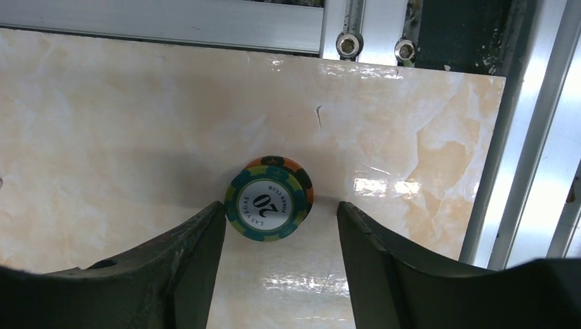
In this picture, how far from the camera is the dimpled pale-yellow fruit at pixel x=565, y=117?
I can't spot any dimpled pale-yellow fruit.
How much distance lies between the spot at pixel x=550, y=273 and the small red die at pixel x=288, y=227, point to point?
I don't see a small red die.
Locate a metal rail and estimate the distance from the camera (millimeters).
x=521, y=123, 140 millimetres
